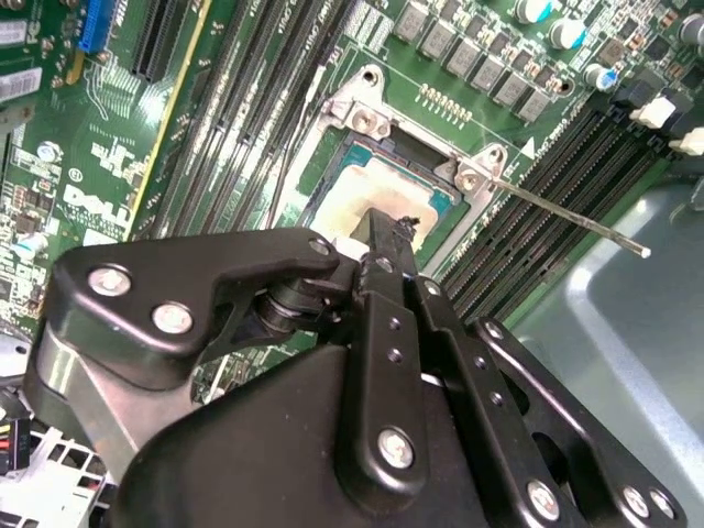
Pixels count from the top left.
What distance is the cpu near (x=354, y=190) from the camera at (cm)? Looks like 16.5 cm.
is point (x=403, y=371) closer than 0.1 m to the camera Yes.
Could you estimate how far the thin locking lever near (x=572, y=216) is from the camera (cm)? Somewhere near 12.4 cm.
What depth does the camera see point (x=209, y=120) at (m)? Estimated at 0.157 m.
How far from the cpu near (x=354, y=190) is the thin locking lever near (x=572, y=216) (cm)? They're about 7.6 cm apart.
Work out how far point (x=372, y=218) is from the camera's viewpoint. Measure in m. About 0.152 m.
